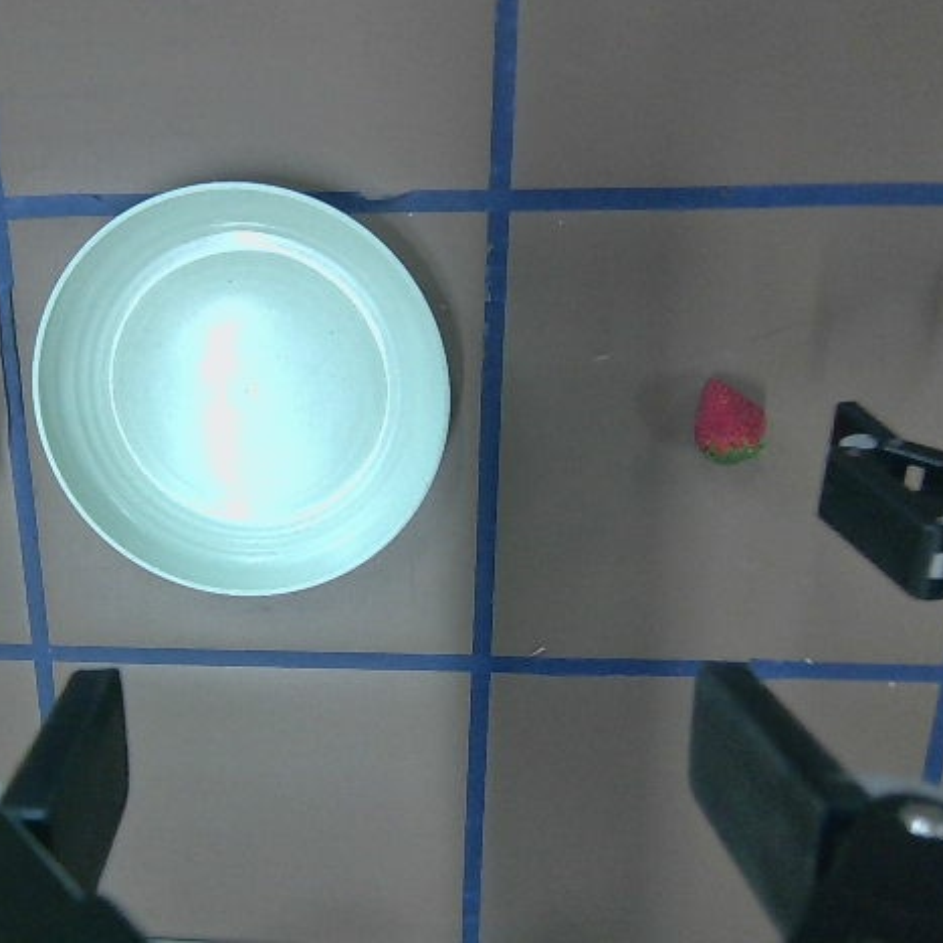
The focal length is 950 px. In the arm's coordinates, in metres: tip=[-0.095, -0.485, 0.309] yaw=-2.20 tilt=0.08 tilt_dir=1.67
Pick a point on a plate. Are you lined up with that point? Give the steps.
Plate: at (239, 372)
Spot straight below the gripper: (415, 376)
Offset right in the image: about -0.086 m
Offset up in the image: about 0.001 m
Image right, in the arm's axes = (cos(yaw), sin(yaw)) = (cos(-2.20), sin(-2.20)) = (-0.589, -0.808)
Image up, in the arm's axes = (-sin(yaw), cos(yaw)) = (0.808, -0.589)
Move = offset right * image right + offset up * image up = -0.086 * (-0.589, -0.808) + 0.001 * (0.808, -0.589) = (0.051, 0.069) m
New position = tip + move = (-0.095, -0.485) + (0.051, 0.069) = (-0.044, -0.416) m
Length of the move = sqrt(0.051^2 + 0.069^2) = 0.086 m
Lined up (within 0.02 m)? 0.086 >= 0.02, so no
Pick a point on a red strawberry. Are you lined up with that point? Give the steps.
Red strawberry: at (729, 418)
Spot straight below the gripper: (415, 376)
Offset right in the image: about 0.142 m
Offset up in the image: about -0.018 m
Image right, in the arm's axes = (cos(yaw), sin(yaw)) = (cos(-2.20), sin(-2.20)) = (-0.589, -0.808)
Image up, in the arm's axes = (-sin(yaw), cos(yaw)) = (0.808, -0.589)
Move = offset right * image right + offset up * image up = 0.142 * (-0.589, -0.808) + (-0.018) * (0.808, -0.589) = (-0.098, -0.104) m
New position = tip + move = (-0.095, -0.485) + (-0.098, -0.104) = (-0.193, -0.589) m
Length of the move = sqrt((-0.098)^2 + (-0.104)^2) = 0.143 m
Lined up (within 0.02 m)? 0.143 >= 0.02, so no
